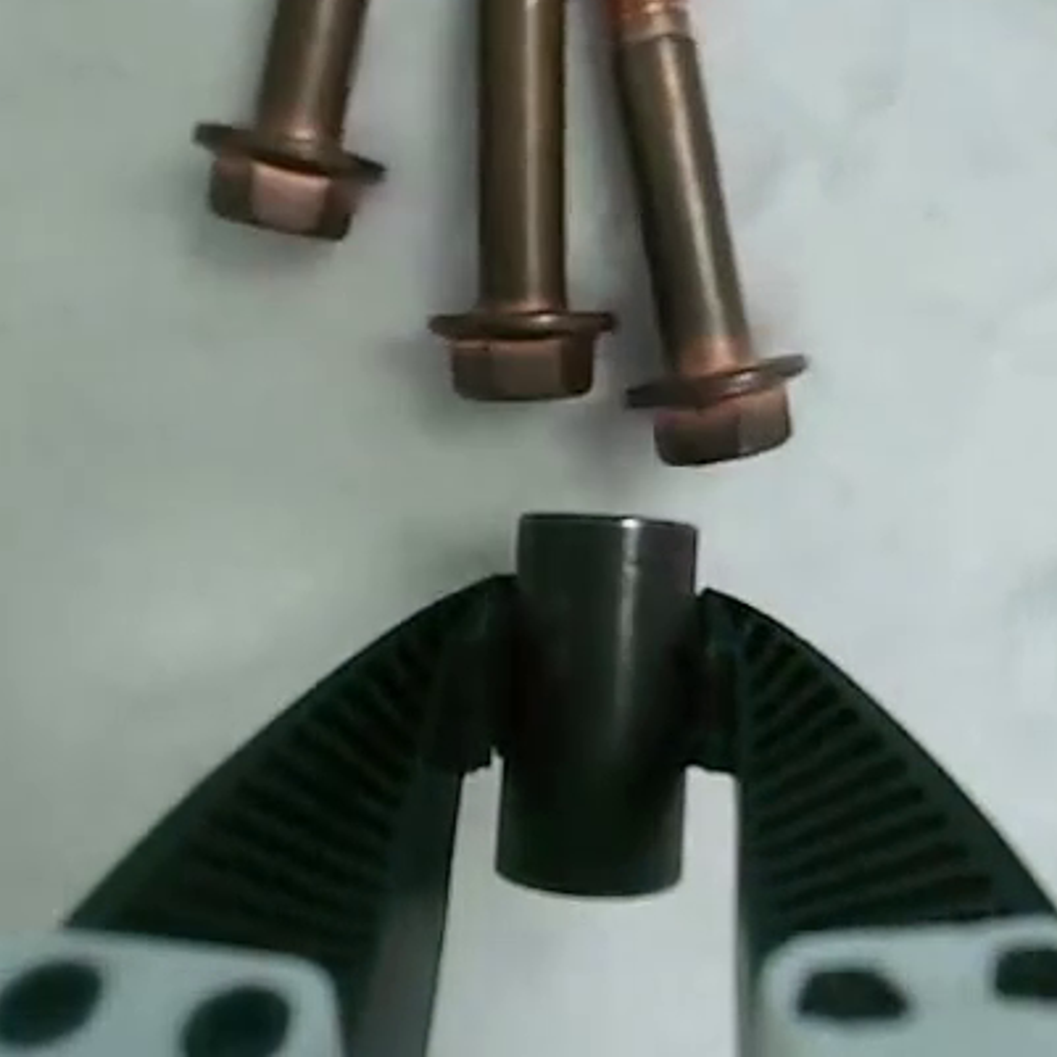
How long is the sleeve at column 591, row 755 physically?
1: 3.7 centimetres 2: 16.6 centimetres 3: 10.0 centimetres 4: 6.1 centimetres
1
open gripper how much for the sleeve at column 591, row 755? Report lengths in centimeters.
1.8 centimetres.
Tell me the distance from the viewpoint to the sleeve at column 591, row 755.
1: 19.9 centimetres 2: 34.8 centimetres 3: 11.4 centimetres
3
